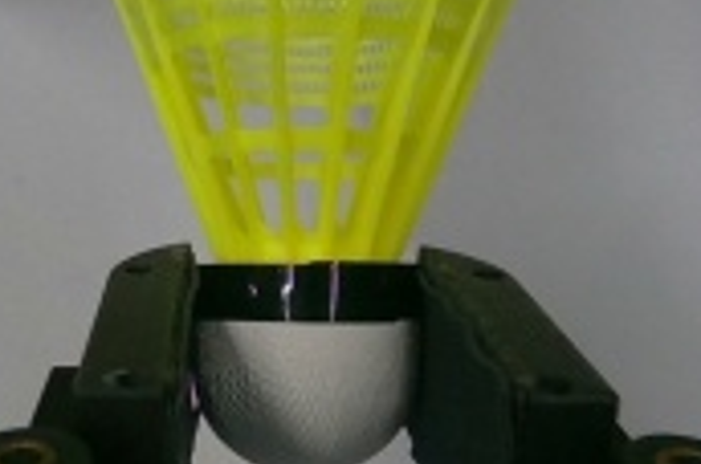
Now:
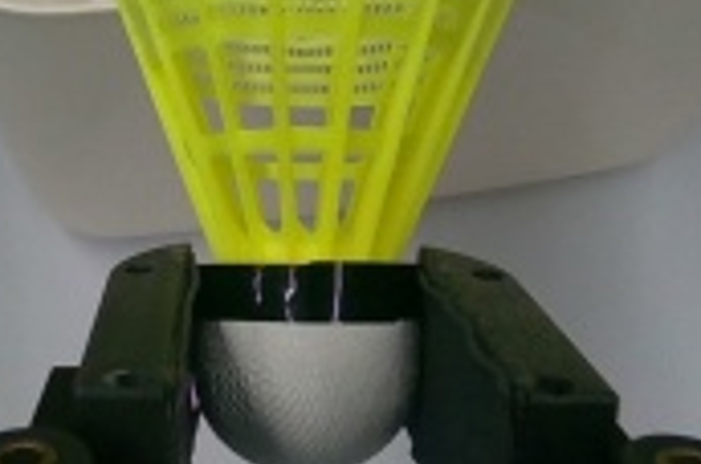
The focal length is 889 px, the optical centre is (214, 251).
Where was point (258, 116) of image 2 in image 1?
moved
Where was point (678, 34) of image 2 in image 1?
out of view
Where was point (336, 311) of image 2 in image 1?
moved
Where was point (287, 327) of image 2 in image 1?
moved
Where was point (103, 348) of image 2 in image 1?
on the gripper
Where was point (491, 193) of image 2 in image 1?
out of view
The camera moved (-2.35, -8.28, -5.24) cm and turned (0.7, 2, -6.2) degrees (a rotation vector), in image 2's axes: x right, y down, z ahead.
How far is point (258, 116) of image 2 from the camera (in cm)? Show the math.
Match in image 1: it moved, so can't triangulate
Depth by eye ≈ 8.4 cm
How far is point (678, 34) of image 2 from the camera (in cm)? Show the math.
Match in image 1: out of view, so can't triangulate
Depth by eye ≈ 22.8 cm
